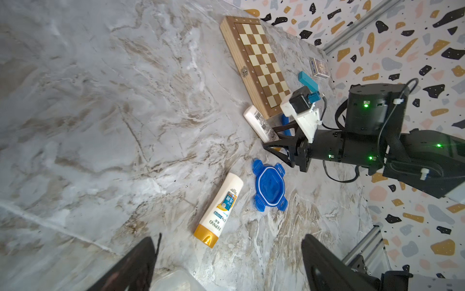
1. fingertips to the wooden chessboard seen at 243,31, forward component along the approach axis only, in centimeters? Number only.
41.3
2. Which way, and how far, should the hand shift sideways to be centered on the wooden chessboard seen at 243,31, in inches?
right: 1.3
